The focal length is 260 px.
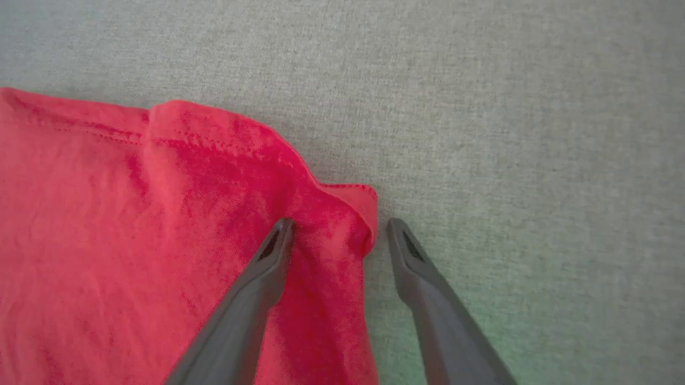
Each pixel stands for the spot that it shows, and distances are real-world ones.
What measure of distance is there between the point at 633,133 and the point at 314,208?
129 millimetres

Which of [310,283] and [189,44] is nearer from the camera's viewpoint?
[310,283]

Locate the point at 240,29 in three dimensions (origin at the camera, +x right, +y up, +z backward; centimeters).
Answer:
(-5.1, 8.2, -13.3)

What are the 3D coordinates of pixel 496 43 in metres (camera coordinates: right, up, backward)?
(0.067, 0.064, -0.111)

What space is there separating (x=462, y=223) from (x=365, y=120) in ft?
0.188

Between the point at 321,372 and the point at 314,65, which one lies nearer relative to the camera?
the point at 321,372

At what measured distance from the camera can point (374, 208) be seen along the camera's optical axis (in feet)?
0.348

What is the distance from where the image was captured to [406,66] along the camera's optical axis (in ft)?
0.377

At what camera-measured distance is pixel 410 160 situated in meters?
0.107

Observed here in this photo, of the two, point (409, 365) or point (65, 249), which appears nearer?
point (409, 365)

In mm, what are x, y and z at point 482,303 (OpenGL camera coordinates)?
(52, -41, -95)

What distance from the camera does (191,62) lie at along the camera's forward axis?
136 mm

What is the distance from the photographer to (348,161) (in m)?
0.111

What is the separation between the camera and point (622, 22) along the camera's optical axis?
0.106 m

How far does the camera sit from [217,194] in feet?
0.382

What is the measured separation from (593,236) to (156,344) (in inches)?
6.97

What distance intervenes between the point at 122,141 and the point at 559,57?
205 mm

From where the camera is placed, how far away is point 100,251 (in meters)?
0.119

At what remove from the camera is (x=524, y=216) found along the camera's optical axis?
9.8 centimetres

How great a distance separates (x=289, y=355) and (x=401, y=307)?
1.84 inches

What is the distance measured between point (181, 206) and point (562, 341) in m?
0.157
